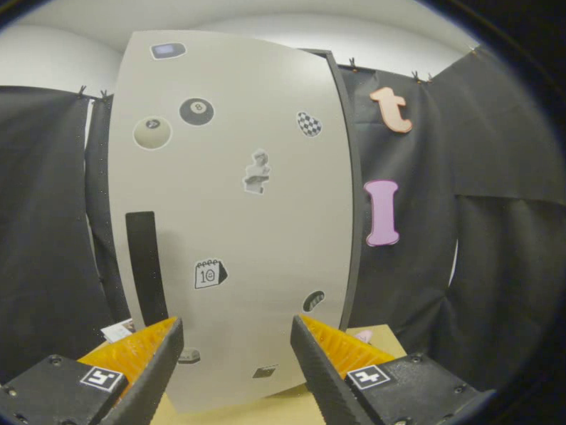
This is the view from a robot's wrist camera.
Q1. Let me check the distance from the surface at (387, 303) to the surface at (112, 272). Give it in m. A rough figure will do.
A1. ~1.36 metres

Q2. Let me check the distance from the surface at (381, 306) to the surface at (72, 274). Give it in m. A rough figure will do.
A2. ~1.48 metres

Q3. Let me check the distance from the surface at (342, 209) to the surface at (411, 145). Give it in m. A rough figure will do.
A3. ~0.83 metres

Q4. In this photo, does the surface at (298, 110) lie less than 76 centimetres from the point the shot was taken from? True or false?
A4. true

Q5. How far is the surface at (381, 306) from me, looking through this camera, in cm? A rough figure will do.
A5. Approximately 93 centimetres.

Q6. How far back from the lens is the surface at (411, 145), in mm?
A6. Roughly 901 millimetres.

